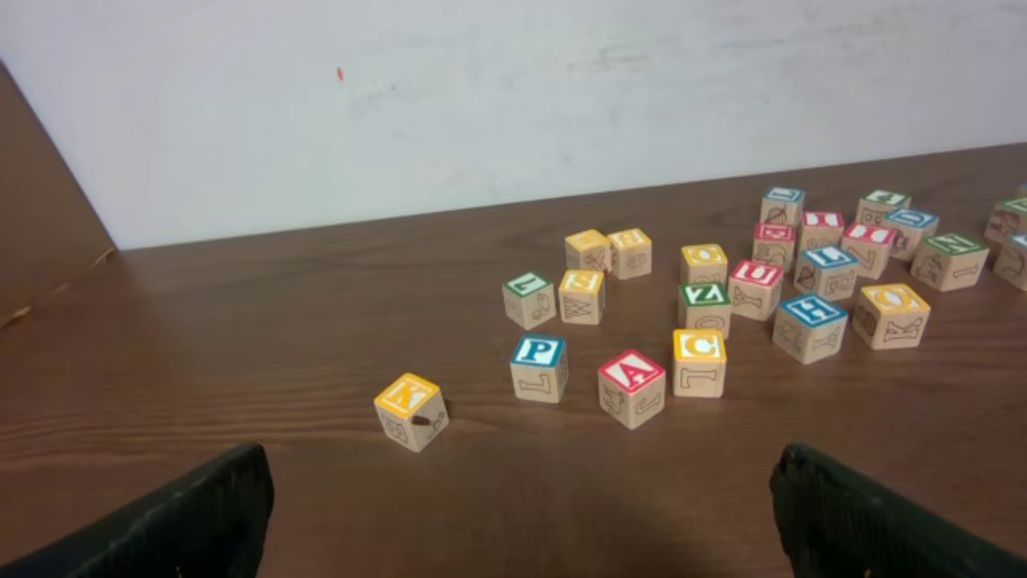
Tell me the width of the cube seen at [408, 403] in the real world. In inches, please. Just the number. Answer: 1.7
How far is the cube seen at [408, 403] from me, looking through this camera in inches? Just the number. Answer: 12.1
